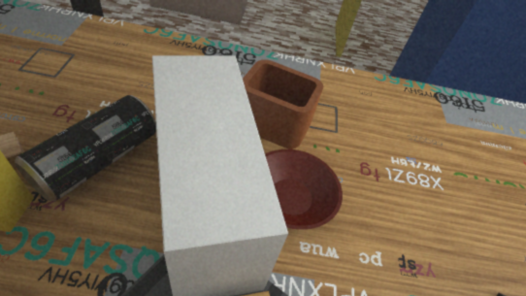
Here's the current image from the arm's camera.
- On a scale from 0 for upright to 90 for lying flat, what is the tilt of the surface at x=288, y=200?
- 90°
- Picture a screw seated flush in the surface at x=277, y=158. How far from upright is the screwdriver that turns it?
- 41°
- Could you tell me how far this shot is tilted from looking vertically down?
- 43°
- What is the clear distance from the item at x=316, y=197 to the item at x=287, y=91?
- 26mm
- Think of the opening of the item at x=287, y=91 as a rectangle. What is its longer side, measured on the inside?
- 75mm
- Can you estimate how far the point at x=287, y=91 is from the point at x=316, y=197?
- 157mm
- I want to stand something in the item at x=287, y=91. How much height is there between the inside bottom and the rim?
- 55mm
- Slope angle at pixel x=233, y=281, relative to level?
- 90°
